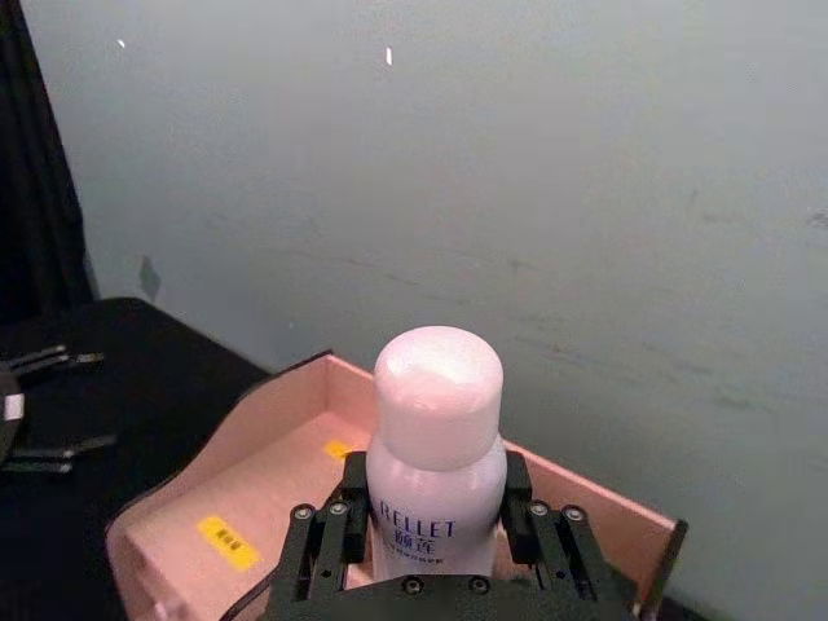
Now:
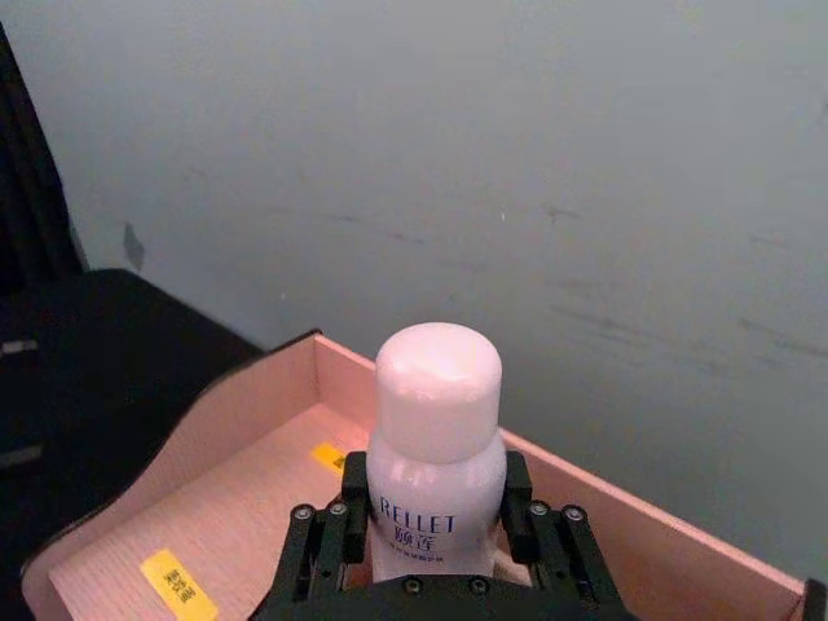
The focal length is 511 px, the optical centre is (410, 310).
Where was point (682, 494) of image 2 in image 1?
[615, 485]
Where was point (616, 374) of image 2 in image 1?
[563, 389]
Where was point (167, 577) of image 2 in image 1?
[218, 534]
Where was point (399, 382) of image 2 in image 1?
moved
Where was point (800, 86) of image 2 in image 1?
[674, 187]
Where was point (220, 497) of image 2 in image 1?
[253, 479]
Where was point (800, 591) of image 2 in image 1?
[671, 528]
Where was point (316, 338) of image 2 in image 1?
[328, 357]
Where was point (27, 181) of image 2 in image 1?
[52, 217]
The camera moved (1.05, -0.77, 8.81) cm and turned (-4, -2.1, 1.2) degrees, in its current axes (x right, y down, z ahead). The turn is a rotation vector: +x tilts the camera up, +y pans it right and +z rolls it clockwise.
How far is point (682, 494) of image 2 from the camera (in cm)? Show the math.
Same point in image 1: (615, 485)
Lens distortion: small
With the camera's turn undone = (615, 485) rotated by (4, 2.1, -1.2) degrees = (636, 444)
Parallax in y = 444 - 494 = -50 px
Pixels from centre = 444 - 310 = 134 px
Depth = (focal length · move down - pixels from centre · move ahead) / parallax = (511 · (-0.77) - 134 · 8.81) / (-50) = (-393.47 - 1180.54) / (-50) = -1574.01 / (-50) = 31.5 cm
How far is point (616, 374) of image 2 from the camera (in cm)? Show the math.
Same point in image 1: (563, 389)
Lens distortion: small
With the camera's turn undone = (563, 389) rotated by (4, 2.1, -1.2) degrees = (584, 350)
Parallax in x = 584 - 616 = -32 px
Pixels from centre = 584 - 410 = 174 px
Depth = (focal length · move right - pixels from centre · move ahead) / parallax = (511 · 1.05 - 174 · 8.81) / (-32) = (536.55 - 1532.94) / (-32) = -996.39 / (-32) = 31.1 cm
